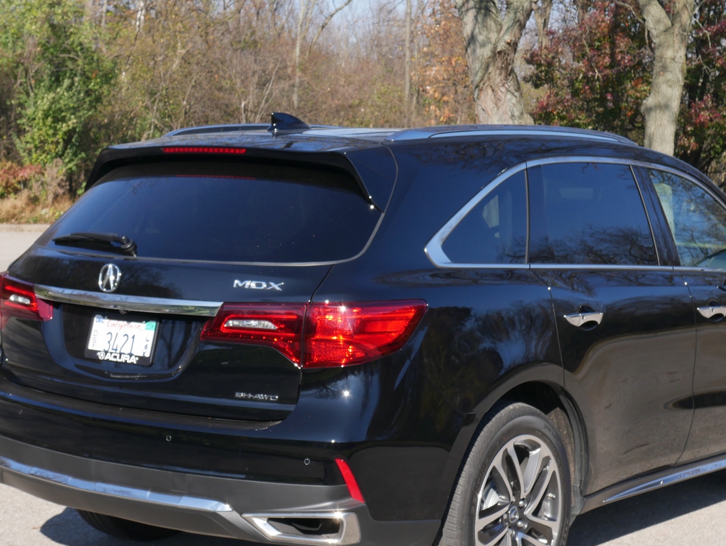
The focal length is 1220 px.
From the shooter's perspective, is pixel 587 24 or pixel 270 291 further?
pixel 587 24

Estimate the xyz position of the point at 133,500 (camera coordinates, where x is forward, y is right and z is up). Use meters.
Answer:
(4.18, -0.78, -0.77)

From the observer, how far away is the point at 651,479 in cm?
533

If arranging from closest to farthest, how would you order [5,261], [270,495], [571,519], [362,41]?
[270,495] < [571,519] < [5,261] < [362,41]

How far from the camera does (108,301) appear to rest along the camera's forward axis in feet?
14.1

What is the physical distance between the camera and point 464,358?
4232 mm

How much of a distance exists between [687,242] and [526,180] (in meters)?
1.18

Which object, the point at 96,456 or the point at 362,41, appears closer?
the point at 96,456

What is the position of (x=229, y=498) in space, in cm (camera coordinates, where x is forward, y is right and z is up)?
(403, -44, -74)

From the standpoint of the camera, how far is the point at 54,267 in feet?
15.0

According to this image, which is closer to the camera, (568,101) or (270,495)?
(270,495)

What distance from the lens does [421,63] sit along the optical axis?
46778 mm

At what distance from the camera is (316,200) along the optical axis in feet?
14.2

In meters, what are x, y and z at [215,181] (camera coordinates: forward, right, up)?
(4.51, -0.55, 0.34)

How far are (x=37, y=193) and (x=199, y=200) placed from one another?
25.5 m

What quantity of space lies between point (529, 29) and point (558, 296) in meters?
22.5

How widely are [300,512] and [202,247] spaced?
987 millimetres

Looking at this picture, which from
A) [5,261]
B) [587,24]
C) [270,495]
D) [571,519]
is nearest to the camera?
[270,495]

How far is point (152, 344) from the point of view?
4.22 m

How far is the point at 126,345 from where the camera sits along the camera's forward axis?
4.28 metres

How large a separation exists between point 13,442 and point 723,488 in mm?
3999

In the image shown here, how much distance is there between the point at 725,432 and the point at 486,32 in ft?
33.5

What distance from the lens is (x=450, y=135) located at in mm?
4849
